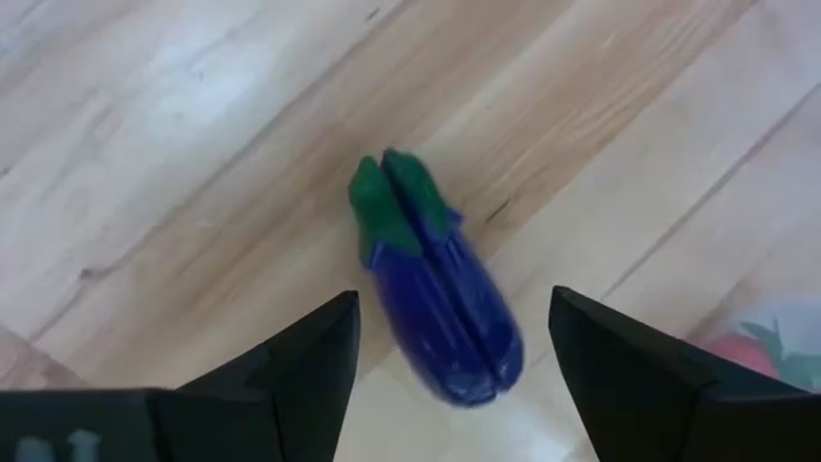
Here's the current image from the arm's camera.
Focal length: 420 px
Are my finger tips less than 51 millimetres off from the green stem? -> yes
